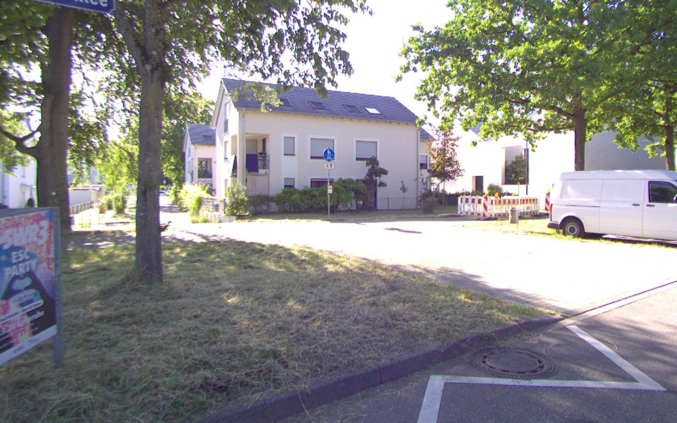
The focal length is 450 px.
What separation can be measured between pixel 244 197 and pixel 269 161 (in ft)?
13.1

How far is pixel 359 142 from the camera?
3480cm

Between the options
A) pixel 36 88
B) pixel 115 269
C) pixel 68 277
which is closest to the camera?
pixel 68 277

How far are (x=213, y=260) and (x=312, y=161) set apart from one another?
24908mm

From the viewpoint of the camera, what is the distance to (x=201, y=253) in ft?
32.0

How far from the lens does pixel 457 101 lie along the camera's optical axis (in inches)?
780

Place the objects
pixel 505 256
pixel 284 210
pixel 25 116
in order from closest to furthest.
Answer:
pixel 505 256
pixel 25 116
pixel 284 210

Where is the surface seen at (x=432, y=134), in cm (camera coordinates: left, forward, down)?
(-855, 4031, -667)

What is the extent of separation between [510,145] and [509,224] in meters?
41.6

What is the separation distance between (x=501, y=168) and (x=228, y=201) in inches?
1375

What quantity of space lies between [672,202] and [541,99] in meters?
6.21

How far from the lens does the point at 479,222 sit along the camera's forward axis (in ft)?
61.6

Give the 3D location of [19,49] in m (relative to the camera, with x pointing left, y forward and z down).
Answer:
(4.52, 6.72, -2.23)

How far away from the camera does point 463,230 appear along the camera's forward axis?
15400 millimetres

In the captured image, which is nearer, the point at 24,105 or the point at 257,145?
the point at 24,105

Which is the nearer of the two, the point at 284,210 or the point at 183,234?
the point at 183,234

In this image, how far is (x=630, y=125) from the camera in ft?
77.8

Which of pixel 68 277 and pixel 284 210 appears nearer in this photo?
pixel 68 277

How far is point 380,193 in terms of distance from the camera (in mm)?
35567

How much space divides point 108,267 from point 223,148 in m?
30.1

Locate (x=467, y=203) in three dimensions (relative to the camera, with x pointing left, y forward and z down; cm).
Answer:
(-708, 2437, -42)

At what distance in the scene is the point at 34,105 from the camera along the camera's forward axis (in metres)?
16.2

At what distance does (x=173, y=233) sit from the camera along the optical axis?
14366 mm
